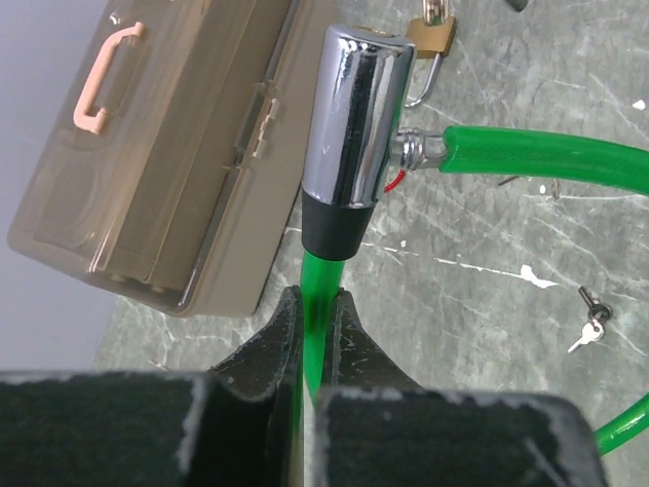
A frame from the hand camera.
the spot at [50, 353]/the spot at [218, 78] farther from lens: The spot at [50, 353]
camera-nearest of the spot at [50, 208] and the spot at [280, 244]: The spot at [50, 208]
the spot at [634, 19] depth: 0.398 m
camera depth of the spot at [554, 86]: 0.422 m
